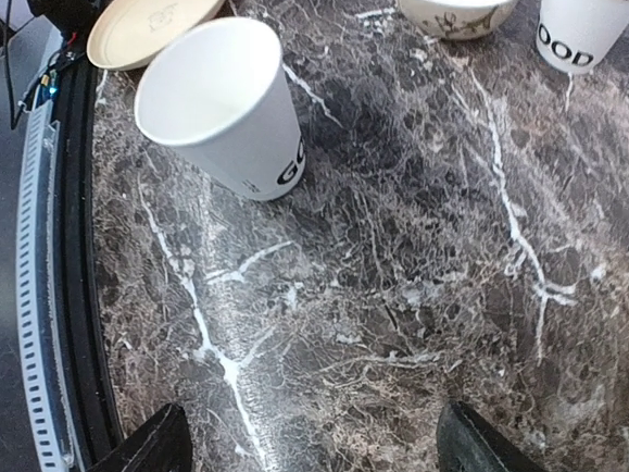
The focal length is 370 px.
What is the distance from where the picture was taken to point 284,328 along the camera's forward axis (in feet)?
0.797

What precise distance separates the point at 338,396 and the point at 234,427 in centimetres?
7.7

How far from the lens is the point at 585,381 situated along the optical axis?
18.8 centimetres

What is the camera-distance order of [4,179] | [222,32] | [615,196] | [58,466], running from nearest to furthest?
[222,32]
[615,196]
[58,466]
[4,179]

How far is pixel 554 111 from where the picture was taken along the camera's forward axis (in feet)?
0.803

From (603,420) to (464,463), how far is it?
0.642 ft

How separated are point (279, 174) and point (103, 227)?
0.602 feet

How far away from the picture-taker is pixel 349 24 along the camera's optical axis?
31.1cm

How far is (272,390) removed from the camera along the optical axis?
232 millimetres

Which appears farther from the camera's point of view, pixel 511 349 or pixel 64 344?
pixel 64 344

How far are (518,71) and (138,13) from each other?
0.446 m

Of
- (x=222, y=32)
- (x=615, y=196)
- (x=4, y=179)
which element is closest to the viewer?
(x=222, y=32)

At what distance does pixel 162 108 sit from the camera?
7.74 inches

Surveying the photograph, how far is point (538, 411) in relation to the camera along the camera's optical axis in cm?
19.1

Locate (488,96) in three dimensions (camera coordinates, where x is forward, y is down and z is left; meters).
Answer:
(0.260, -0.111, -0.138)

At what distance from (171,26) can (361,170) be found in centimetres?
29.6

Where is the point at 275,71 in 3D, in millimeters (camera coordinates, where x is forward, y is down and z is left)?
(168, -80, 19)

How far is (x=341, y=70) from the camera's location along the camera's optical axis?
29.5cm

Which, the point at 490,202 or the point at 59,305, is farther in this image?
the point at 59,305

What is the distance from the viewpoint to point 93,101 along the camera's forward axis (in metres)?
0.361

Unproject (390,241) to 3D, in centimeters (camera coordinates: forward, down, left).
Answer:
(24.5, 0.4, -5.1)

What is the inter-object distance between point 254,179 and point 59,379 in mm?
257

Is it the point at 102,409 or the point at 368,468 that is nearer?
the point at 368,468
